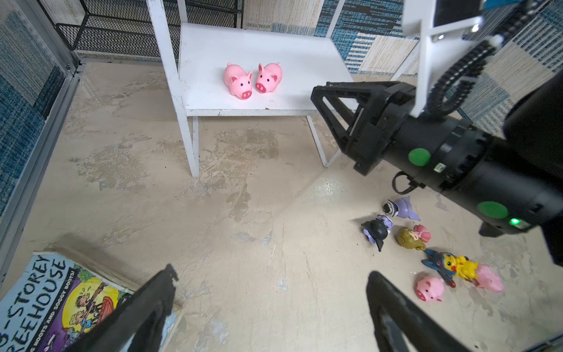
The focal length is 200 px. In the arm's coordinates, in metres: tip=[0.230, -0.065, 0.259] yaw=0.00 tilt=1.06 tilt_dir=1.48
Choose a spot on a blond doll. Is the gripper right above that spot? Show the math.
Blond doll: pixel (411, 237)
Going straight down, the gripper lands at: (240, 301)
Gap right in the image ≈ 0.309 m
Gap up in the image ≈ 0.094 m
Image right, in the arm's axes = (cos(yaw), sin(yaw)) = (cos(0.00), sin(0.00)) = (1.000, 0.000)
Image up, in the arm's axes = (-sin(yaw), cos(yaw)) = (0.000, 1.000)
Move = gap right · image right + gap up · image up = 0.309 · (1.000, 0.000) + 0.094 · (0.000, 1.000) = (0.309, 0.094) m
New position = tip + move = (0.230, -0.065) + (0.309, 0.094) = (0.539, 0.029) m
Length of the move = √(0.309² + 0.094²) = 0.323 m
Lined up (within 0.02 m)? 0.323 ≥ 0.02, so no
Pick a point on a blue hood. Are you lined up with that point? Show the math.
Blue hood: pixel (451, 265)
Going straight down, the gripper lands at: (240, 301)
Gap right in the image ≈ 0.373 m
Gap up in the image ≈ 0.051 m
Image right, in the arm's axes = (cos(yaw), sin(yaw)) = (cos(0.00), sin(0.00)) = (1.000, 0.000)
Image up, in the arm's axes = (-sin(yaw), cos(yaw)) = (0.000, 1.000)
Move = gap right · image right + gap up · image up = 0.373 · (1.000, 0.000) + 0.051 · (0.000, 1.000) = (0.373, 0.051) m
New position = tip + move = (0.230, -0.065) + (0.373, 0.051) = (0.603, -0.014) m
Length of the move = √(0.373² + 0.051²) = 0.376 m
Lined up (within 0.02 m)? 0.376 ≥ 0.02, so no
